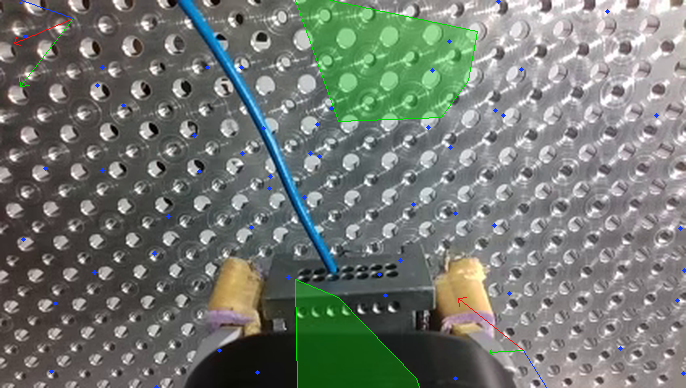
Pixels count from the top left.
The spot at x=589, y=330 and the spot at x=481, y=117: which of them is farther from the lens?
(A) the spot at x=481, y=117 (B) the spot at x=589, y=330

(B) the spot at x=589, y=330

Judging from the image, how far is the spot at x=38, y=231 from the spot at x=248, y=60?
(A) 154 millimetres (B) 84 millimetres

(A) 154 millimetres

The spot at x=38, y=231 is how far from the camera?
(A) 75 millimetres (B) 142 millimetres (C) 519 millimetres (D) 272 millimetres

(D) 272 millimetres

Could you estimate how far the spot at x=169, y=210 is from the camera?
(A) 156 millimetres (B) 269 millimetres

(B) 269 millimetres

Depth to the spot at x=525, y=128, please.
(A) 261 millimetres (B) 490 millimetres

(A) 261 millimetres

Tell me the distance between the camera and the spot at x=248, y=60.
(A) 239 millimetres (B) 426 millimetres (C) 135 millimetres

(A) 239 millimetres

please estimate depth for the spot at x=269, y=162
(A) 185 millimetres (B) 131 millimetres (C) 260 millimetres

(C) 260 millimetres

